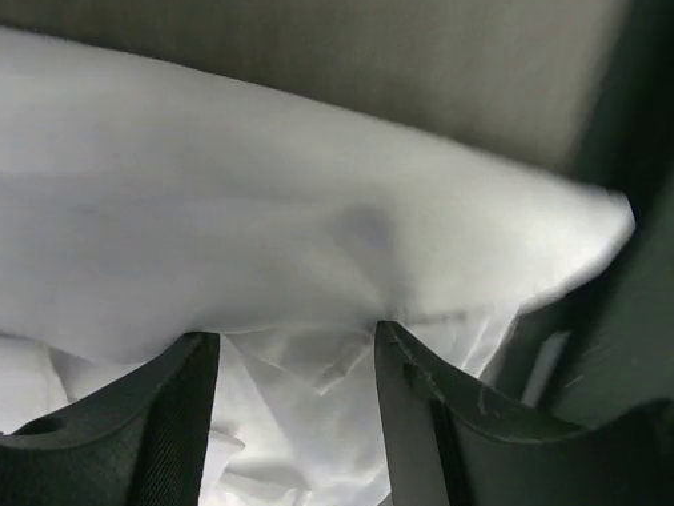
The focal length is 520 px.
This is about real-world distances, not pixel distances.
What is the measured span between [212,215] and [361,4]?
0.057 meters

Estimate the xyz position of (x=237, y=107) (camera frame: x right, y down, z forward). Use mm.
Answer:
(-20, -29, 102)

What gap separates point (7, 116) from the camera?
9.7cm

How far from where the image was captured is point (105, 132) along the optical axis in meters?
0.102

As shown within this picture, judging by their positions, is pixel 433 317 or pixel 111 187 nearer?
pixel 111 187

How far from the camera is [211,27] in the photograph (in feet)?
0.301

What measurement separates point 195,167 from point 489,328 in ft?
0.313

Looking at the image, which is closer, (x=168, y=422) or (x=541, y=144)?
(x=168, y=422)

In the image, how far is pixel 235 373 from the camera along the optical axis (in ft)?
0.503

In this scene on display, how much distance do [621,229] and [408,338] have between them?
65 millimetres

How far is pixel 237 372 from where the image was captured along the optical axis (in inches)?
6.04

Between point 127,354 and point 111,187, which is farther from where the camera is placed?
point 127,354

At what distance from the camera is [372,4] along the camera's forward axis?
3.58 inches

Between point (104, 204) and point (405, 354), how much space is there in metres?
0.074

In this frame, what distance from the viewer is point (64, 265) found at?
0.401ft

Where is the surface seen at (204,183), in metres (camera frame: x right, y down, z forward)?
(-0.029, -0.015, 0.115)

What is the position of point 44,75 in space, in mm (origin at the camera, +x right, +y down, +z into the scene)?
(-54, -33, 93)

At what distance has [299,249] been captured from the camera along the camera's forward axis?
0.131 metres

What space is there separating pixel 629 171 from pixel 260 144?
8.8 cm

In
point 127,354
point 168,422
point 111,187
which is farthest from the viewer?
point 127,354

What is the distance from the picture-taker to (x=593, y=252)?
0.470 ft

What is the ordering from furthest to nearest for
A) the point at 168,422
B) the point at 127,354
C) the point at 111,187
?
1. the point at 127,354
2. the point at 111,187
3. the point at 168,422

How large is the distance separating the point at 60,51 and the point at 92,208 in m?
0.036
